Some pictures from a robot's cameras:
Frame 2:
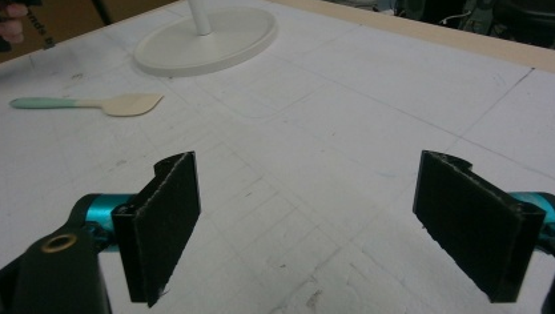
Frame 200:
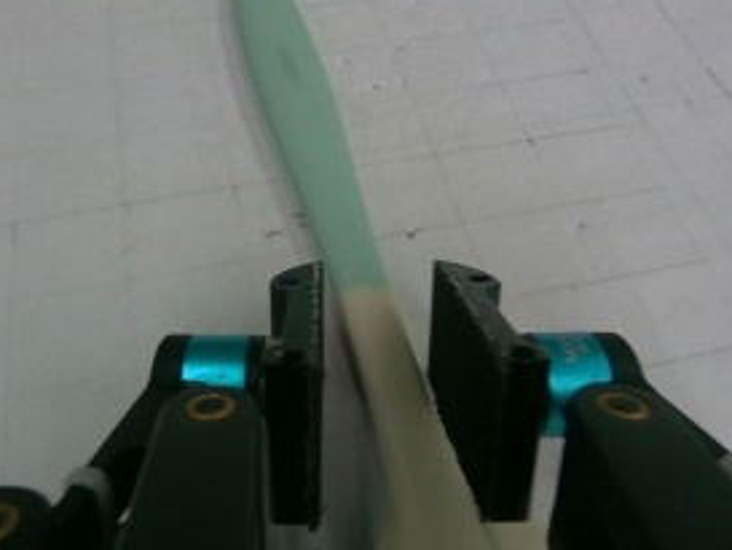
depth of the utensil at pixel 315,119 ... 5.5 inches
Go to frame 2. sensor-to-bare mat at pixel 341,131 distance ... 9.2 inches
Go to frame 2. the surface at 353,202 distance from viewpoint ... 7.1 inches
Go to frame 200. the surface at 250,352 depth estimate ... 2.9 inches
